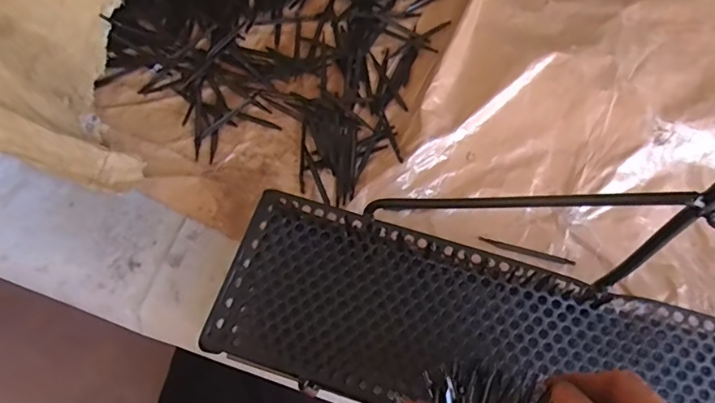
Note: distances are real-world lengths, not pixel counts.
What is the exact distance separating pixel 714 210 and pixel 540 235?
23.0 centimetres

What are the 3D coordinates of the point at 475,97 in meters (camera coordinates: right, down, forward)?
(0.132, -0.115, 0.542)

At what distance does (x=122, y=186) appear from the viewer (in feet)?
1.735

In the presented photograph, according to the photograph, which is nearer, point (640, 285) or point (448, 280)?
point (448, 280)

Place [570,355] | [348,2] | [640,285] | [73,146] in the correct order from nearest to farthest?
1. [570,355]
2. [640,285]
3. [73,146]
4. [348,2]

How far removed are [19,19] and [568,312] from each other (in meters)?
0.618

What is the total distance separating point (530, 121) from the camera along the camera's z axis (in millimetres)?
534

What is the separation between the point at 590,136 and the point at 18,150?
58.7 centimetres

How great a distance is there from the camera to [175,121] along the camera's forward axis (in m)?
0.574

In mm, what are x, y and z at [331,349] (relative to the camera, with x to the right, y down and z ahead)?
(-20, 119, 394)

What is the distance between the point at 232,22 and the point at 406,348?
455 mm

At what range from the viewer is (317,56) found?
0.605m

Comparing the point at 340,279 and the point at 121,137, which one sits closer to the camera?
the point at 340,279

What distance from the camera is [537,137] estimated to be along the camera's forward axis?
53.2 cm

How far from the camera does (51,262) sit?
521mm

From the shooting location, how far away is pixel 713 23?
0.576 m

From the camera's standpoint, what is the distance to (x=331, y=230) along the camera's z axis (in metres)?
0.432

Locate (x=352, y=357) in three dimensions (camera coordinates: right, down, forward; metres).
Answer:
(-0.004, 0.124, 0.391)

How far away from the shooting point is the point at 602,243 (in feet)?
1.596

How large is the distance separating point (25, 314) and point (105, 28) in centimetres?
72.3

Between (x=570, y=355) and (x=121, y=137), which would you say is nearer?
(x=570, y=355)

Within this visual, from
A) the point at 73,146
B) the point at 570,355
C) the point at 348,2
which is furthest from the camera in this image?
the point at 348,2

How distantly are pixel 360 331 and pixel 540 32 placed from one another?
0.403 meters
